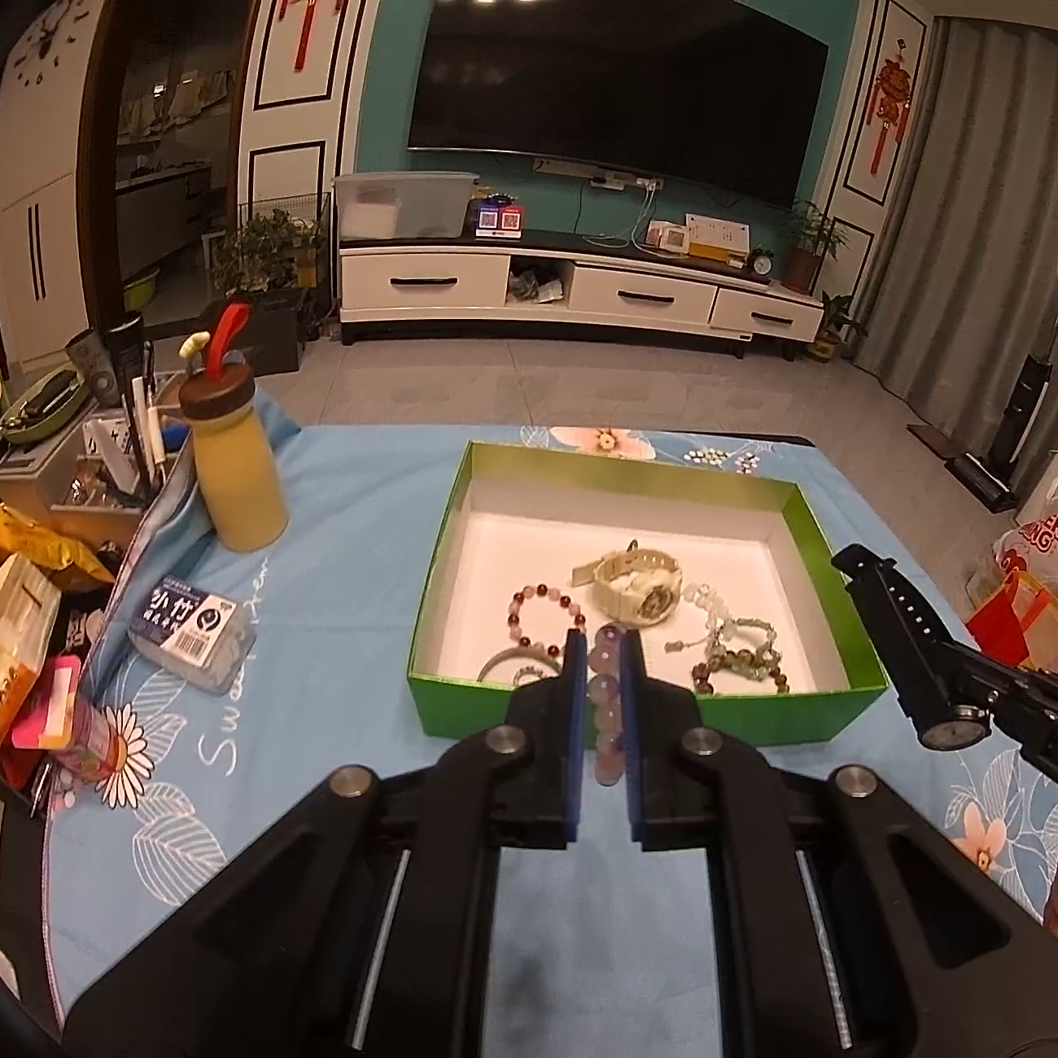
The yellow bottle stays where it is. Does the green box at (498, 475) need to be moved left or right to reach it?

left

Someone wants to drag the blue cloth at (601, 946) to the yellow bottle. Do they drag it right or left in the picture?

left

In the photo, does the cream-green watch lie right or left of the yellow bottle?

right

Seen from the camera, does the blue cloth at (601, 946) have to move closer or farther to get over to the cream-green watch?

farther

Is the width of the cream-green watch too great for fingers that open to 4 in? Answer yes or no.

no

The blue cloth at (601, 946) doesn't move, so does the green box at (498, 475) have to travel farther from the camera or closer to the camera to get to it?

closer

